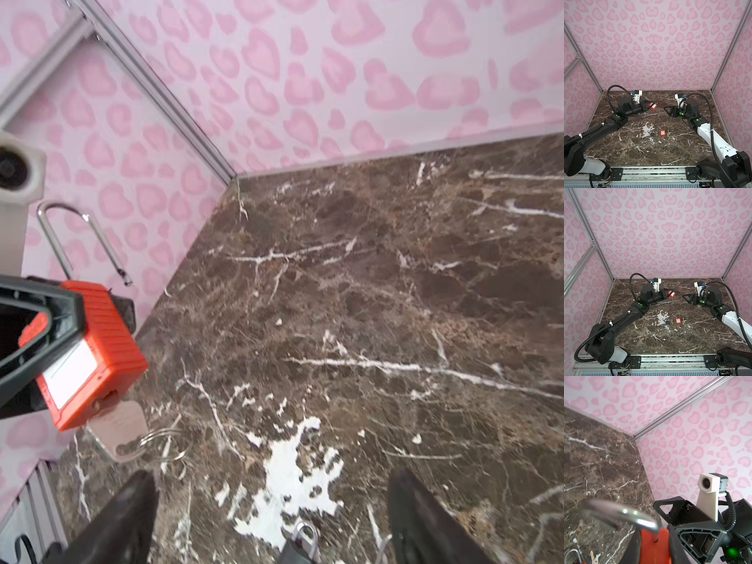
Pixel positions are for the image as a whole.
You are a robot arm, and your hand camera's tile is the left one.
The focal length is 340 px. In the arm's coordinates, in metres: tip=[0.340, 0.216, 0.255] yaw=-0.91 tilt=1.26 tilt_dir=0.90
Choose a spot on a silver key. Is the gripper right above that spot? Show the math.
Silver key: pixel (123, 425)
Going straight down, the gripper lands at: (467, 561)
Gap right in the picture ≈ -0.066 m
Gap up in the picture ≈ 0.030 m
Picture right, in the arm's axes = (cos(yaw), sin(yaw)) = (cos(-0.91), sin(-0.91)) = (0.614, -0.790)
Picture up, in the arm's axes = (-sin(yaw), cos(yaw)) = (0.790, 0.614)
Move = gap right × picture right + gap up × picture up = -0.066 × (0.614, -0.790) + 0.030 × (0.790, 0.614) = (-0.017, 0.071) m
New position = tip + move = (0.340, 0.216) + (-0.017, 0.071) = (0.323, 0.287) m
Length of the move = √((-0.017)² + 0.071²) = 0.073 m
Lined up (within 0.02 m)? 0.073 ≥ 0.02, so no
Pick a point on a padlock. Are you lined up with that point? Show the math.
Padlock: pixel (96, 353)
Going straight down, the gripper lands at: (467, 561)
Gap right in the picture ≈ -0.057 m
Gap up in the picture ≈ 0.047 m
Picture right, in the arm's axes = (cos(yaw), sin(yaw)) = (cos(-0.91), sin(-0.91)) = (0.614, -0.790)
Picture up, in the arm's axes = (-sin(yaw), cos(yaw)) = (0.790, 0.614)
Move = gap right × picture right + gap up × picture up = -0.057 × (0.614, -0.790) + 0.047 × (0.790, 0.614) = (0.002, 0.074) m
New position = tip + move = (0.340, 0.216) + (0.002, 0.074) = (0.342, 0.290) m
Length of the move = √(0.002² + 0.074²) = 0.074 m
Lined up (within 0.02 m)? 0.074 ≥ 0.02, so no
